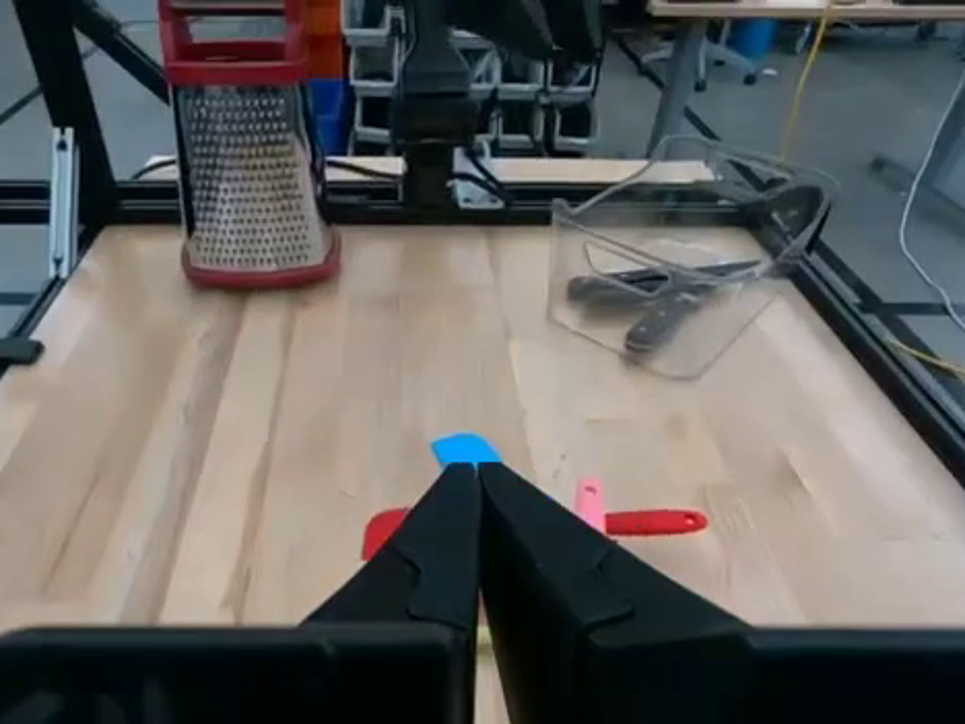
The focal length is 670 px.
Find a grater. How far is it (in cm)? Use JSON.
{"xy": [260, 236], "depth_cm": 62.6}
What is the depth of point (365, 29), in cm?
221.7
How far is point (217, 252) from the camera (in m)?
0.635
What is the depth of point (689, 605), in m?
0.062
